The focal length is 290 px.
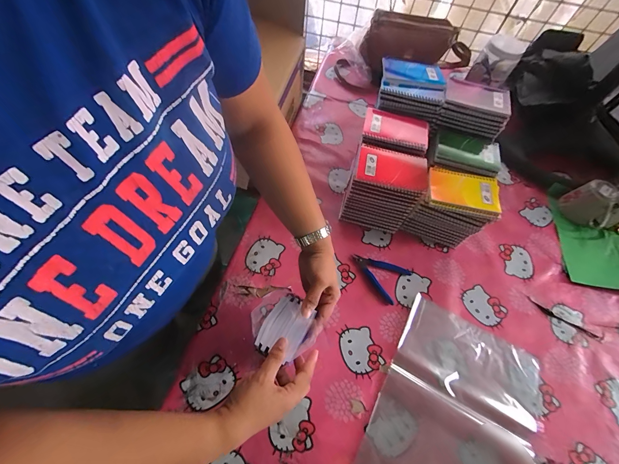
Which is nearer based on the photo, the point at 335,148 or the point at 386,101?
the point at 386,101

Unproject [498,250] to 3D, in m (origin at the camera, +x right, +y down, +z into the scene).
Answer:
(0.426, 0.042, 0.650)

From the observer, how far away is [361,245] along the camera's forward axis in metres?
0.637

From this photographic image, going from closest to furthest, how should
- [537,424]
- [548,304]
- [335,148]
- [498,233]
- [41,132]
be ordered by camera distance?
1. [41,132]
2. [537,424]
3. [548,304]
4. [498,233]
5. [335,148]

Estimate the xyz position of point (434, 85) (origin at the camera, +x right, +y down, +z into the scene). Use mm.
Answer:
(267, -312, 614)

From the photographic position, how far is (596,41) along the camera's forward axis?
2.772 ft

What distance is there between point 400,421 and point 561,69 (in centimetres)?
94.5

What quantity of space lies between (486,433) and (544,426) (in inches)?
4.18

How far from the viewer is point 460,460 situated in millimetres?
463

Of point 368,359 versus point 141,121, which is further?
point 368,359

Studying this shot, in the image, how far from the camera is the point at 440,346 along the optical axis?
54.3 centimetres

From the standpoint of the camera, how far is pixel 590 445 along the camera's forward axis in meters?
0.482

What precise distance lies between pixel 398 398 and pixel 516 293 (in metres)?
0.341

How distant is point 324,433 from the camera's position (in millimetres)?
468

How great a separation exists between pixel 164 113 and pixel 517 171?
0.895 meters

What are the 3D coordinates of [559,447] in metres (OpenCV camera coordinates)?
(0.414, 0.356, 0.477)

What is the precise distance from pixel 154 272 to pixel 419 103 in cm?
60.8

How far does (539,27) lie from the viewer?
86.4cm

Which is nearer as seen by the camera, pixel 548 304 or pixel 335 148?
pixel 548 304

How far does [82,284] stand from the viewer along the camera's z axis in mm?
187

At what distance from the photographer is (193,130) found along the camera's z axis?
0.760 feet

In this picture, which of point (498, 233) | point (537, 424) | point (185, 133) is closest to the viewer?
point (185, 133)

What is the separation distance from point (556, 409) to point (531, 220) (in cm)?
40.0
